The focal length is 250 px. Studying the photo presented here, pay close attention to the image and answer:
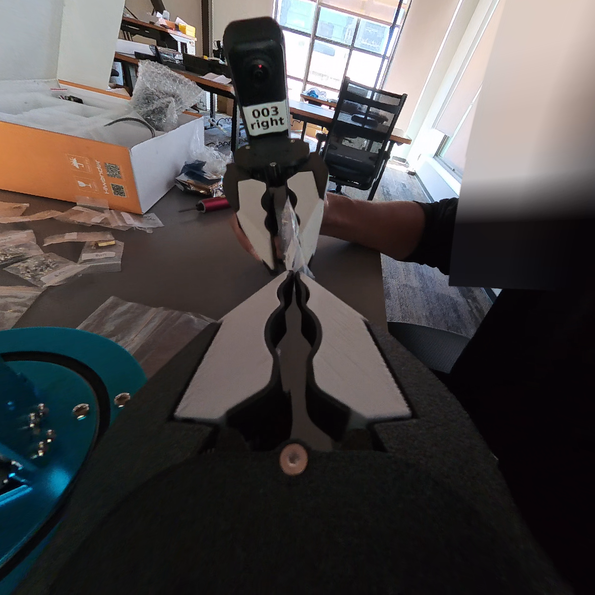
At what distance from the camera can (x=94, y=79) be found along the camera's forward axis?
1.662 ft

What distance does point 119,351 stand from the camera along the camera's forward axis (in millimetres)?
127

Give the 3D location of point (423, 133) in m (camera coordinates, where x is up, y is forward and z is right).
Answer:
(2.933, 4.470, 2.262)

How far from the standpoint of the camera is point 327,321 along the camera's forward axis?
0.315ft

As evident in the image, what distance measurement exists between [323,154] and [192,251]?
2023mm

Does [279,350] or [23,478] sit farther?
[279,350]

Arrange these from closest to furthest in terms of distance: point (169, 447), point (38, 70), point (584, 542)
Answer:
point (169, 447), point (584, 542), point (38, 70)

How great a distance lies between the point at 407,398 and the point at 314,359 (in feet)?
0.09

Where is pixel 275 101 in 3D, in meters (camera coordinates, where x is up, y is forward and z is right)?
(0.170, 0.216, -0.019)

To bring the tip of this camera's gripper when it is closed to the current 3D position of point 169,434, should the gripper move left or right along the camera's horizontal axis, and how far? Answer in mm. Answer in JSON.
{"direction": "left", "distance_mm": 31}

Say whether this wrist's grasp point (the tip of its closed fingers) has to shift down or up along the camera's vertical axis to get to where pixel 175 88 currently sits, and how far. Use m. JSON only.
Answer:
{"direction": "up", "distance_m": 0.394}

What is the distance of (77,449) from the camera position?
0.10m

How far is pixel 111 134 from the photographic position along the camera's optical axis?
15.32 inches

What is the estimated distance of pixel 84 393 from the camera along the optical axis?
11.0cm

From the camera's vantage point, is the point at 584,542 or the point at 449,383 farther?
the point at 449,383

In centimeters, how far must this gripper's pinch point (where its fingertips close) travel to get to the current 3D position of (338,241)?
30.3

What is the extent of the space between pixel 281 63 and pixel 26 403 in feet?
0.82

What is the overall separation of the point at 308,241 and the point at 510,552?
16.3cm

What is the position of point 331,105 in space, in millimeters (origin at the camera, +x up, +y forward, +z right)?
(2255, 2937, 399)

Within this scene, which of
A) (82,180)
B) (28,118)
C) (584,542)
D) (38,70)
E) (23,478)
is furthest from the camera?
(38,70)

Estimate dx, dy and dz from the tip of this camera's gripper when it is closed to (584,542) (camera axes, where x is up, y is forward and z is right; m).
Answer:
(-0.170, 0.006, 0.182)

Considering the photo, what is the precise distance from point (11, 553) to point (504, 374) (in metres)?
0.34

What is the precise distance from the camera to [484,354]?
287 mm

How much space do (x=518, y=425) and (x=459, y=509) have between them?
0.825 feet

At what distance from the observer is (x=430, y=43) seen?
3.98 meters

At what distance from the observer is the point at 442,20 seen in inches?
149.98

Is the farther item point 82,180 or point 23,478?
point 82,180
